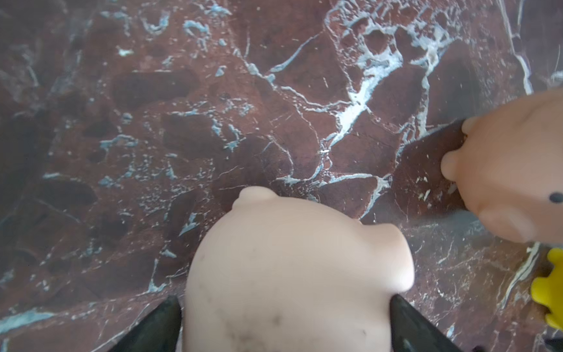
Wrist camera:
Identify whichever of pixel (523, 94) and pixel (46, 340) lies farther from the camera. Pixel (523, 94).
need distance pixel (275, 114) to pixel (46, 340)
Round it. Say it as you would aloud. Twenty centimetres.
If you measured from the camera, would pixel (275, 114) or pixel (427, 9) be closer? Pixel (275, 114).
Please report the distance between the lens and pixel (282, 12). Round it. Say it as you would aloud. Seventeen centimetres.
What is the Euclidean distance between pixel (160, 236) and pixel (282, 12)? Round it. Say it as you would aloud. Eighteen centimetres.
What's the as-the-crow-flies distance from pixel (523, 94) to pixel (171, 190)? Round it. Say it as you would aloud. Forty centimetres.
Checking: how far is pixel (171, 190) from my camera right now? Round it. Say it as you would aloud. Fifteen centimetres.
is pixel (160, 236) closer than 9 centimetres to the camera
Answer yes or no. No.
